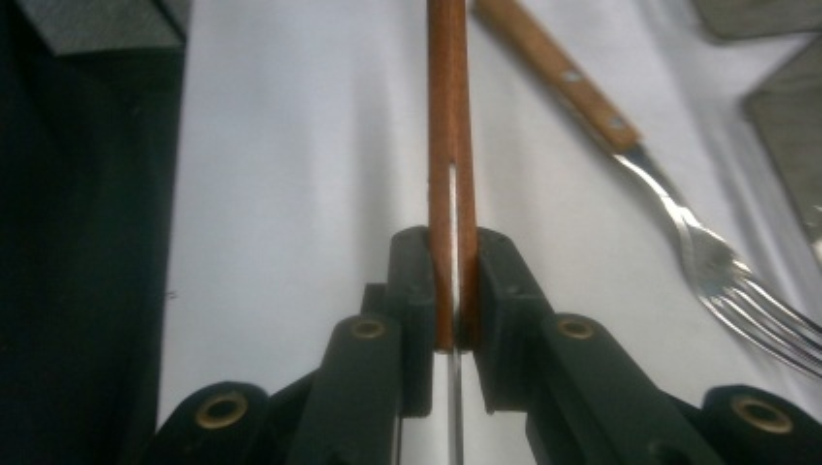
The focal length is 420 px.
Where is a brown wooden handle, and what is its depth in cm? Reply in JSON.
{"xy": [617, 134], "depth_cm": 16.3}
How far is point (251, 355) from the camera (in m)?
0.142
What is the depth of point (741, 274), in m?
0.158
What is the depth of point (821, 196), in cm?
15.5
